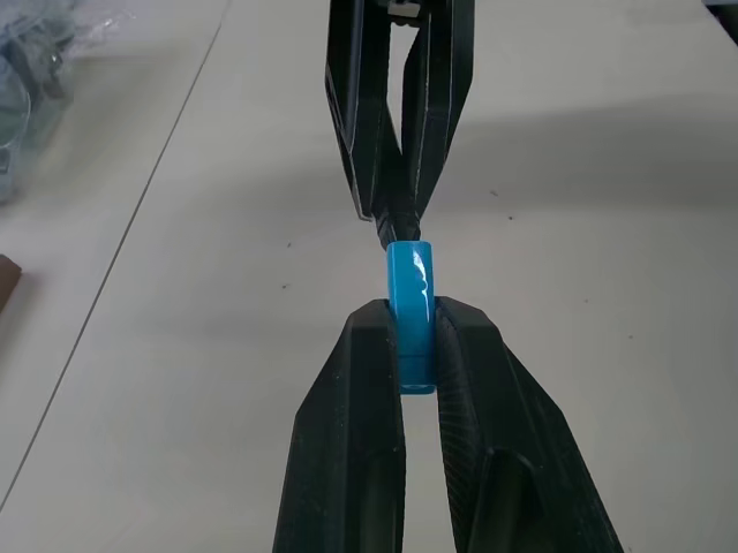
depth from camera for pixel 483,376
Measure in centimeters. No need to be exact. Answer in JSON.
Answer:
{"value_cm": 7}
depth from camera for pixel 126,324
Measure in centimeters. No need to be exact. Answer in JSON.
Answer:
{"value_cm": 22}
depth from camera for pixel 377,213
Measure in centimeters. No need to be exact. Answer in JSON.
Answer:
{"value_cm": 12}
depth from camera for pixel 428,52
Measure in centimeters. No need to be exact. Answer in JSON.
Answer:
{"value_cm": 12}
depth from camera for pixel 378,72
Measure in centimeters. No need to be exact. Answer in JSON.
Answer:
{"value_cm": 12}
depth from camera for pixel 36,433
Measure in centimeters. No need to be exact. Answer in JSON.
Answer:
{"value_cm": 20}
